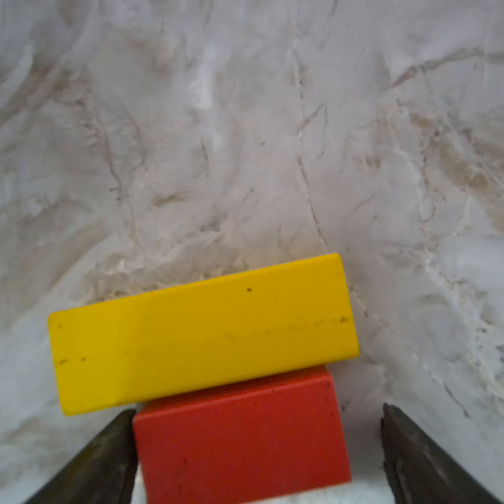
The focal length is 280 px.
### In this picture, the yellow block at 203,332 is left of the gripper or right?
left

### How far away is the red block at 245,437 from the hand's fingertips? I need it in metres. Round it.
0.02

